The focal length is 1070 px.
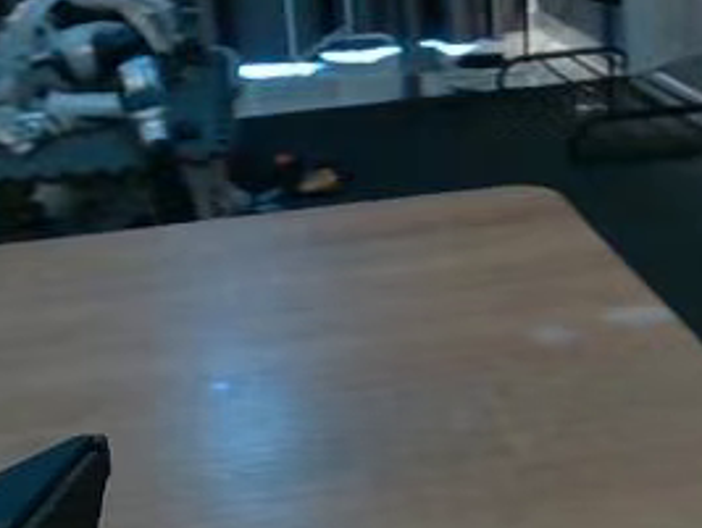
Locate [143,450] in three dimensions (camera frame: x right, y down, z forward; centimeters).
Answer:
(-7.9, 7.2, 40.8)

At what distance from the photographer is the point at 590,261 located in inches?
21.83

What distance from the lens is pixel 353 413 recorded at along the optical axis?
42.4 centimetres

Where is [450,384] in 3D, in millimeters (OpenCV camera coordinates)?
(40, 50, 440)

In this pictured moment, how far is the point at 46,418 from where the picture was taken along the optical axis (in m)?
0.44

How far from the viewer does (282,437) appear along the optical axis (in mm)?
409

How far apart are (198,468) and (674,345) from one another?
206 millimetres

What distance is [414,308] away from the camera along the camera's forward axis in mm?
517

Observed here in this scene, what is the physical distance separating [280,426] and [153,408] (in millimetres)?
58

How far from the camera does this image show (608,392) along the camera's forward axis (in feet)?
1.39

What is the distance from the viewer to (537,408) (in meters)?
0.41

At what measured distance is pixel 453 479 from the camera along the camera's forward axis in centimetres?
37.3

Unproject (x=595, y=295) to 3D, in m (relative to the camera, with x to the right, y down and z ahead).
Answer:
(0.114, 0.016, 0.513)

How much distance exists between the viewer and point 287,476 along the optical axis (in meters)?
0.38

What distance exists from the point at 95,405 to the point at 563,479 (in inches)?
7.69
